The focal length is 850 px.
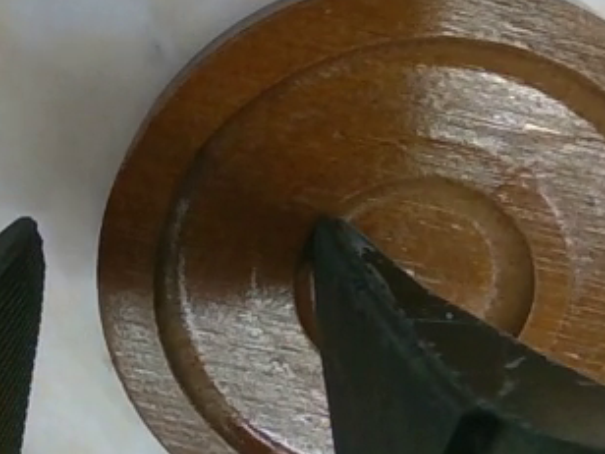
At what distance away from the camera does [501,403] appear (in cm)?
7.7

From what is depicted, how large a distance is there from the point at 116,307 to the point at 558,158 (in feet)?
0.26

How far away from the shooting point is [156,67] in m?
0.14

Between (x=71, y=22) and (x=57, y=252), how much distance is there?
0.146ft

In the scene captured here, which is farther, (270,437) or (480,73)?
(270,437)

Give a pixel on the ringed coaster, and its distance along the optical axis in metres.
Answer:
(509, 191), 0.148 metres

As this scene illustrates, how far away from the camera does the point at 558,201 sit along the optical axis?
0.489 feet

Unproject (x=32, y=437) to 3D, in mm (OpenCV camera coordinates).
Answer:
(-57, 44, 176)

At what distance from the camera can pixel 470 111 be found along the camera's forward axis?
14.2 centimetres

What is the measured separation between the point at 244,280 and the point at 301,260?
11 mm

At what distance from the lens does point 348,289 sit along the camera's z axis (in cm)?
11.9

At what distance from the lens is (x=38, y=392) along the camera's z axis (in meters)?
0.17

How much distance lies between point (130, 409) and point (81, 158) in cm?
5.4

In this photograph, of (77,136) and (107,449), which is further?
(107,449)

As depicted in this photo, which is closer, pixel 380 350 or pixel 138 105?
pixel 380 350

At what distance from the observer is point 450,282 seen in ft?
0.51

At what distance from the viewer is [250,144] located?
0.470 ft

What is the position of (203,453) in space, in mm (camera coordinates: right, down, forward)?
(-19, 42, 164)
